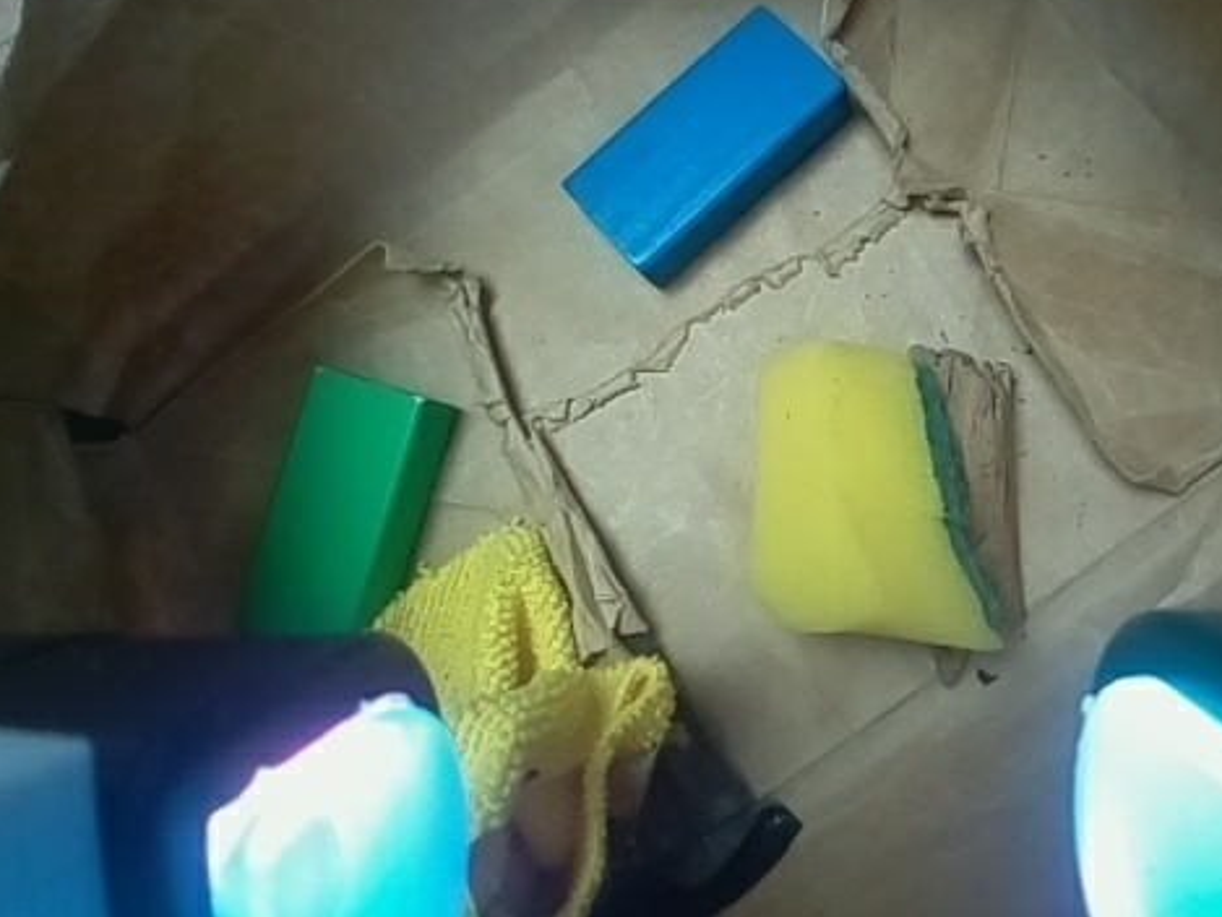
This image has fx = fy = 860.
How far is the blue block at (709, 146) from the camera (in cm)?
18.9
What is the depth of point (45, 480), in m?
0.17
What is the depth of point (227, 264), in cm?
19.9
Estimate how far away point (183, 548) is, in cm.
19.6
